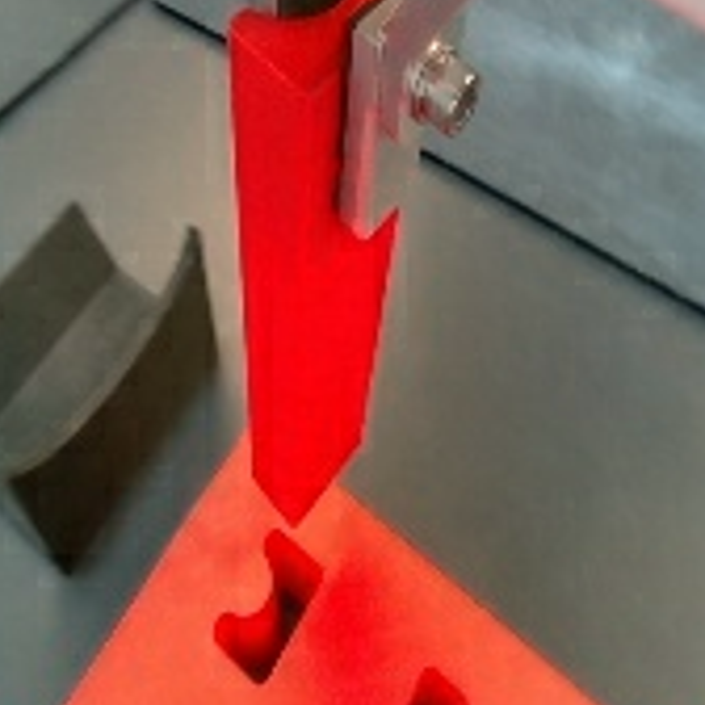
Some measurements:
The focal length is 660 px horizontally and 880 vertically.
[request] What is the distance between the camera and the point at x=127, y=312 in m? A rough figure will do.
[reply] 0.37 meters.
[request] What is the distance between the camera and the point at x=174, y=375 in m? A rough figure will do.
[reply] 0.33 meters.
[request] What is the distance between the camera and the point at x=102, y=224 in m? A rough figure will do.
[reply] 0.41 meters.
[request] What is the distance between the camera and the point at x=446, y=476 in m? A rough figure will do.
[reply] 0.34 meters.
[request] What is the distance between the camera and the point at x=279, y=232 in m? A rough figure will do.
[reply] 0.15 meters.
[request] What is the distance between the camera and the point at x=371, y=65 in m? A rough figure will do.
[reply] 0.12 meters.
[request] what's the real distance the point at x=279, y=232 to the point at x=635, y=333
[m] A rough figure will do.
[reply] 0.30 meters.
[request] From the camera, how far is the point at x=635, y=333 in m? A rough figure will do.
[reply] 0.39 meters.
